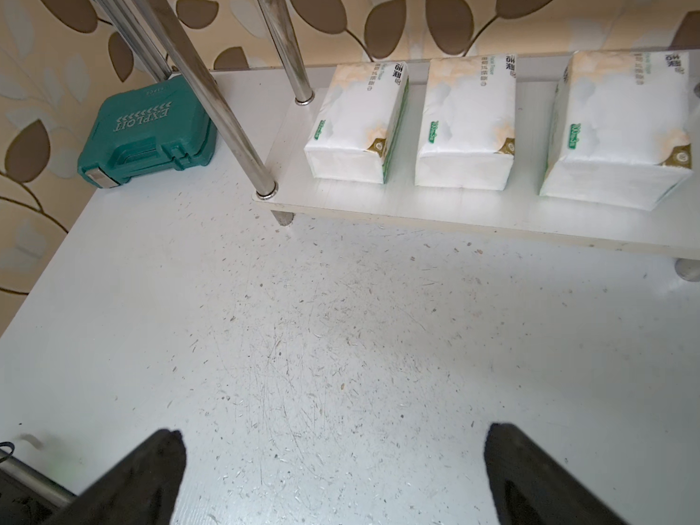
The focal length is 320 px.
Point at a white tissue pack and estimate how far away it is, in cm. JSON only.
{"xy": [619, 141], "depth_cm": 26.1}
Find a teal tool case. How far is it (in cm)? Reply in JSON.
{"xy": [153, 129], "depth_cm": 55.1}
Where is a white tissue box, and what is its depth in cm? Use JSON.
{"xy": [350, 143], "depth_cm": 33.9}
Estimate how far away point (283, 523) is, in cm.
31.3
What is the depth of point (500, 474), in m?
0.086
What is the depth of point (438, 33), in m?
0.502
